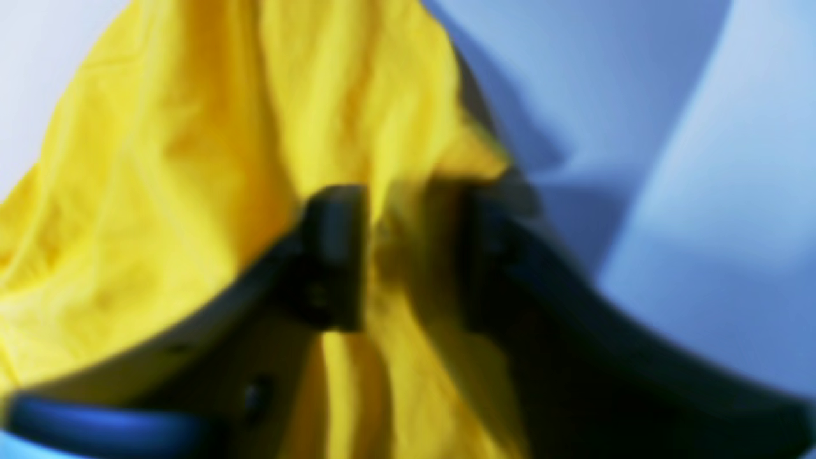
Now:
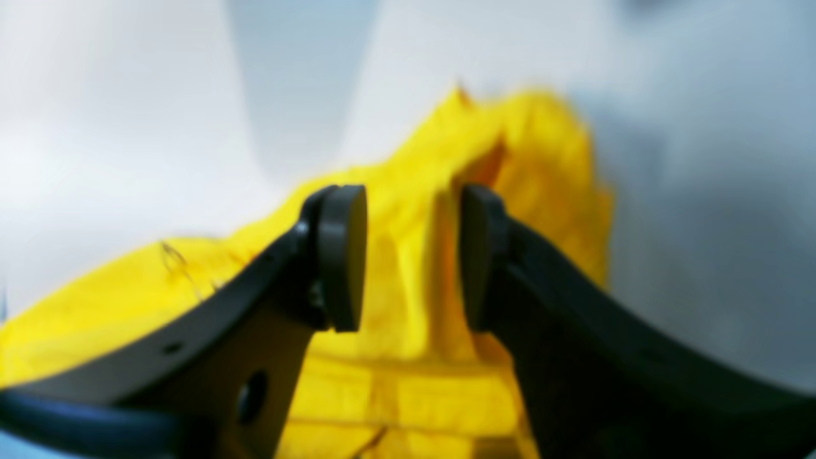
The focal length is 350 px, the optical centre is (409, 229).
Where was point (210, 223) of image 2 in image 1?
out of view
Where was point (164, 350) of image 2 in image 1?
on the gripper
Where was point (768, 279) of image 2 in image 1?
out of view
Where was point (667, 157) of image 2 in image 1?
out of view
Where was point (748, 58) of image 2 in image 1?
out of view
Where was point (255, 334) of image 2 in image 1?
on the gripper
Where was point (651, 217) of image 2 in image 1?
out of view
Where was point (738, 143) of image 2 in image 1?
out of view
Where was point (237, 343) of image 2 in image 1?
on the gripper
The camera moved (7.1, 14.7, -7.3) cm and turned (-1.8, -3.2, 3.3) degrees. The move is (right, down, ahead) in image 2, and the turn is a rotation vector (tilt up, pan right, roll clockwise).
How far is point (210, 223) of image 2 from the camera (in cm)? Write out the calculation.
Match in image 1: out of view, so can't triangulate
Depth by eye ≈ 24.1 cm
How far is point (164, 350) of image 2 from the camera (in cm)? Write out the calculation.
Match in image 1: it moves with the camera, so can't triangulate
Depth by eye ≈ 5.6 cm
